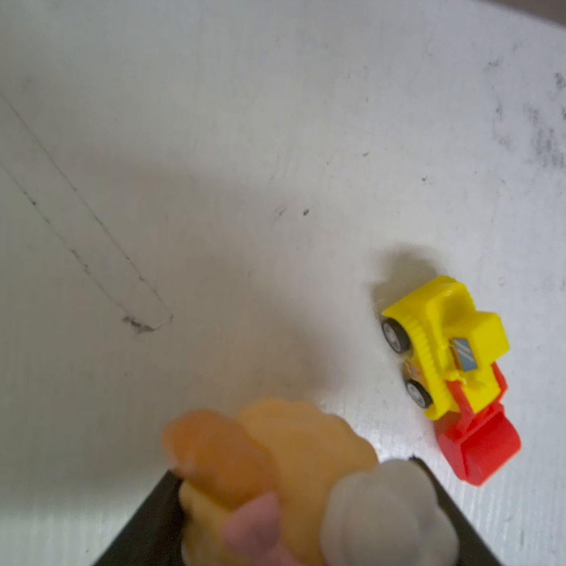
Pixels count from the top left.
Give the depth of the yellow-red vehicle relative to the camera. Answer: 0.109 m
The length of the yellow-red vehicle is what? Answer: 0.069 m
